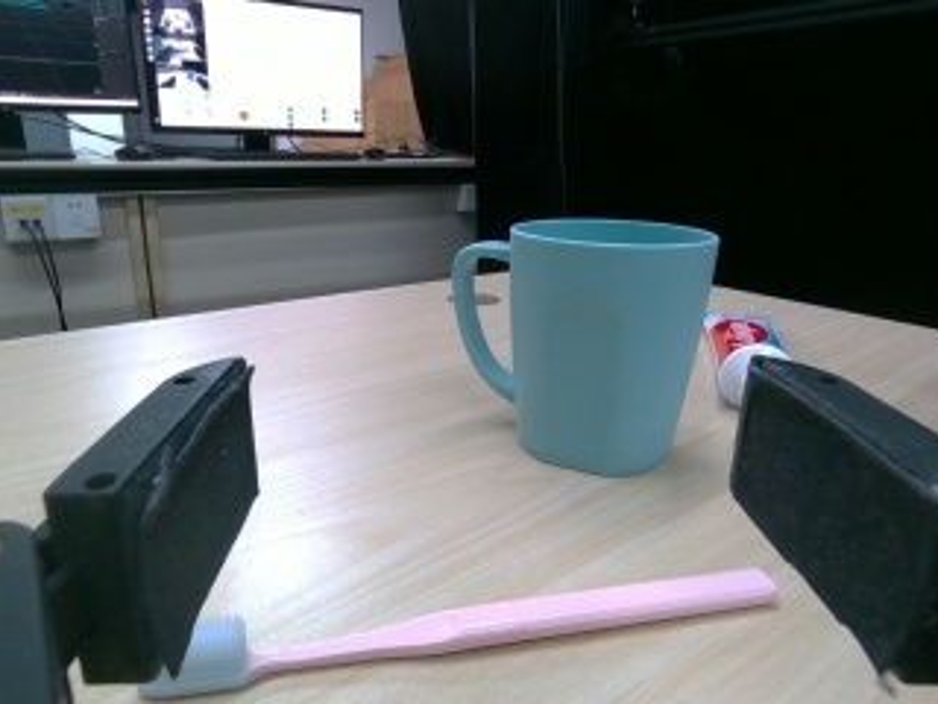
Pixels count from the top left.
If you stretched a string from the toothbrush seen at x=470, y=626 straight to the cup seen at x=608, y=344, how long would it be? (Unit: cm) Return JSON. -> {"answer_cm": 12.2}
What width must the gripper clear to close on the cup? (Unit: cm) Return JSON. -> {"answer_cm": 11.1}
The cup or the toothbrush: which one is farther away from the camera? Return JSON. -> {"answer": "cup"}
